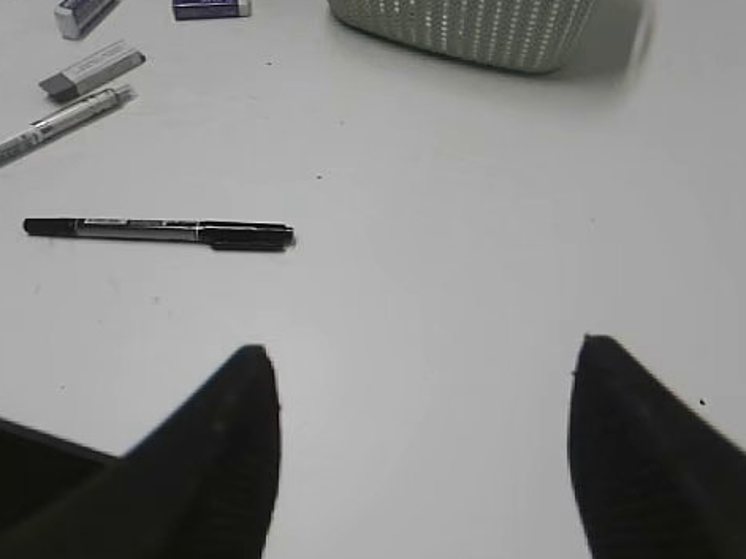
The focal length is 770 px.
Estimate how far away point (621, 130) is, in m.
0.48
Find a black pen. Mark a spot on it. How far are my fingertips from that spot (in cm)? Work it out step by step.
Where the fingertips would meet: at (431, 403), depth ≈ 12.1 cm
Black pen: at (224, 236), depth ≈ 40.7 cm
Ahead = object depth - fingertip depth = 40.7 - 12.1 = 28.6 cm
Right of the fingertips ≈ -11.1 cm
Down from the fingertips ≈ -2.7 cm
Straight-line distance = sqrt(ahead^2 + right^2 + down^2) = sqrt(28.6^2 + (-11.1)^2 + (-2.7)^2) = 30.8 cm
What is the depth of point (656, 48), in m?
0.54
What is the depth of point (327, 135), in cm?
46.4
